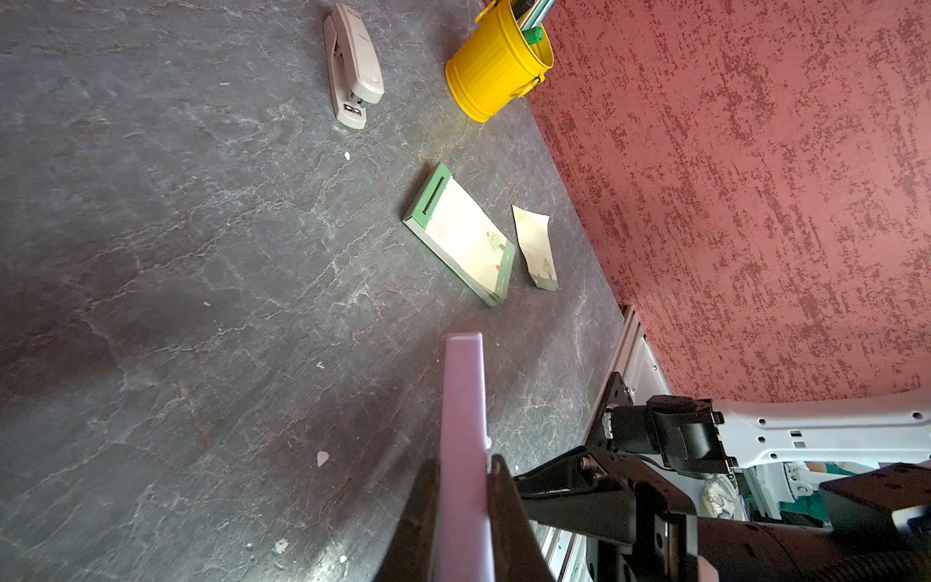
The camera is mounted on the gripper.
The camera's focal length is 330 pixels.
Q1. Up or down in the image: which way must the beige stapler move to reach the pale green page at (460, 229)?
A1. down

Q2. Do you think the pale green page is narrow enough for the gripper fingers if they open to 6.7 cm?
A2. no

